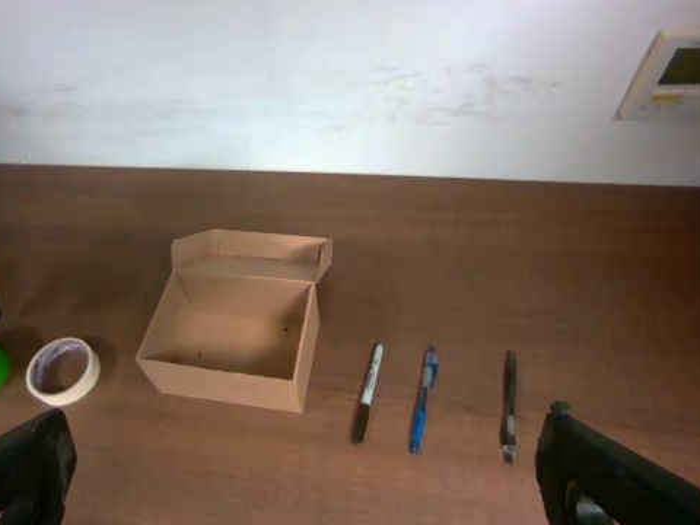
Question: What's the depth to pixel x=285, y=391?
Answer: 21.3 inches

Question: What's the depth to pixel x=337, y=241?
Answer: 30.2 inches

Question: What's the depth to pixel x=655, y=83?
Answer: 27.2 inches

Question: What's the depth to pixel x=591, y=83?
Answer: 27.6 inches

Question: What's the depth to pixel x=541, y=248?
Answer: 29.9 inches

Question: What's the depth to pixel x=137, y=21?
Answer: 25.6 inches

